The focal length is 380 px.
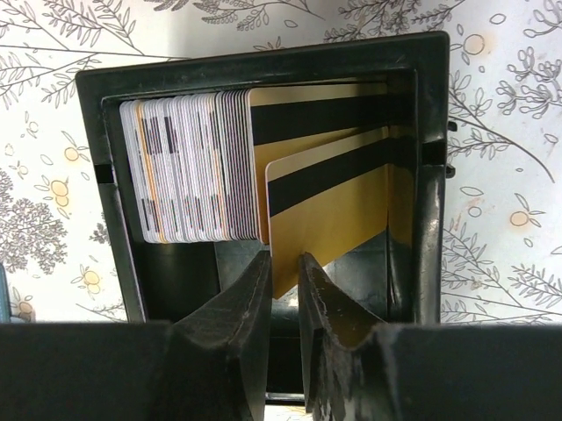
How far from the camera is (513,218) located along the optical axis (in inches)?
7.58

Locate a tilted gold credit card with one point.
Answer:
[333, 206]

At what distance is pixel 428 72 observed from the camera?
10.9 centimetres

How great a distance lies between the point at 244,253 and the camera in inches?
7.58

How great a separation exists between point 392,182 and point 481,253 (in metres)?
0.084

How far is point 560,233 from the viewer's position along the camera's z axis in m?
0.191

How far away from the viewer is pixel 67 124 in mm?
217

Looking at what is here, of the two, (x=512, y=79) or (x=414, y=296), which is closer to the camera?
(x=414, y=296)

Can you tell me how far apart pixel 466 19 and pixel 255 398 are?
180mm

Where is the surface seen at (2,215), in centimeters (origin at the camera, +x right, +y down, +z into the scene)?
(-17.7, 0.3, 24.2)

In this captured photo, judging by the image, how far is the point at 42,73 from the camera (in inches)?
8.31

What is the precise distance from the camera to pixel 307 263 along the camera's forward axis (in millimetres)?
129

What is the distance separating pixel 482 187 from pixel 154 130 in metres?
0.158

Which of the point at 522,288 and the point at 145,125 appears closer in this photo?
the point at 145,125

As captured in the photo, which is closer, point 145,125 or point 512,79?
point 145,125

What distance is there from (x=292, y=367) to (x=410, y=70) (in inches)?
5.97

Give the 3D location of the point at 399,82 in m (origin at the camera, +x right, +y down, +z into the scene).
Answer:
(0.040, -0.044, 0.129)

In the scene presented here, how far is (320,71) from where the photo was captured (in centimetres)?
11.4
